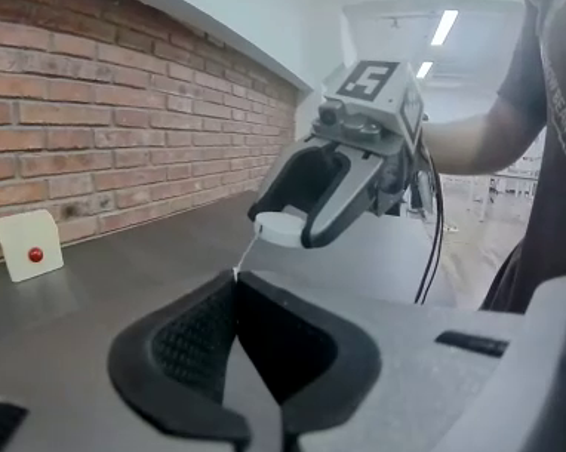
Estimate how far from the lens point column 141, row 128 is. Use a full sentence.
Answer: Judging by eye, point column 141, row 128 is 0.523 metres from the camera.
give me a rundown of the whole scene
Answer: A black-fingered gripper is in the foreground, with a thin white strand running from its tips to a small round white object held by a second robot gripper. A pale card-like piece with a red dot stands on the left in front of a brick wall. Part of a person in dark clothing is visible on the right, with a bright room behind.
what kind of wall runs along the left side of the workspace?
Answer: It's a brick wall in reddish-brown tones.
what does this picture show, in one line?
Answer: Two robot grippers with black fingers face each other over a grey surface, with a thin white strand stretched between one and a round white object in the other.
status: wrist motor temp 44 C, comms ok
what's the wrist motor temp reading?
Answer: The wrist motor temp is 44 C.
